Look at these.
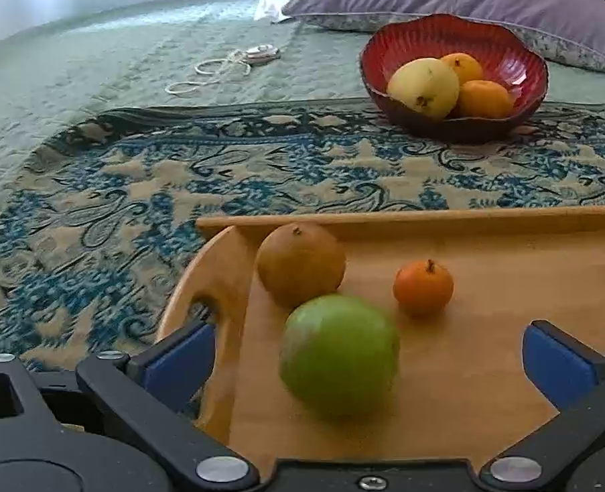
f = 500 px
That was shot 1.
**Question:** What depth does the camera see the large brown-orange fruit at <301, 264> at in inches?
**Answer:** 10.9

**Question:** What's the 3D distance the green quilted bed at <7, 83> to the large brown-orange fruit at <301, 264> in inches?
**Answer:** 35.6

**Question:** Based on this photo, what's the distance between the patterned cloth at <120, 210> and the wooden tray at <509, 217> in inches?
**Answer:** 12.2

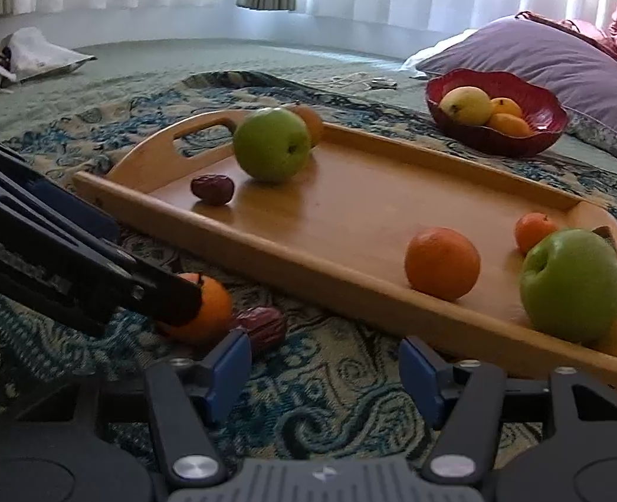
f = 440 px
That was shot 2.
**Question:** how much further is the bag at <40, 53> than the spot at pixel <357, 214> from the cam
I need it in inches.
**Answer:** 18.8

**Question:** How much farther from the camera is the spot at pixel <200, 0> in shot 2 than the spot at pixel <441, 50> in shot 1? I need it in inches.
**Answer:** 35.7

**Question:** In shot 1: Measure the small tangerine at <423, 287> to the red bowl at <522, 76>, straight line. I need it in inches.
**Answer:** 14.8

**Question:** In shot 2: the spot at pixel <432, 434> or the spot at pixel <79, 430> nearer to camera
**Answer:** spot at pixel <79, 430>

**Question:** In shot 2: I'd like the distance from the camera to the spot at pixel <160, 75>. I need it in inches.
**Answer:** 31.1

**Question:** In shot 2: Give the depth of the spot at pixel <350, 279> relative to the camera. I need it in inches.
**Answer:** 8.0

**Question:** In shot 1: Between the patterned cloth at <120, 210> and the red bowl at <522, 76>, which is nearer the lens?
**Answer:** patterned cloth

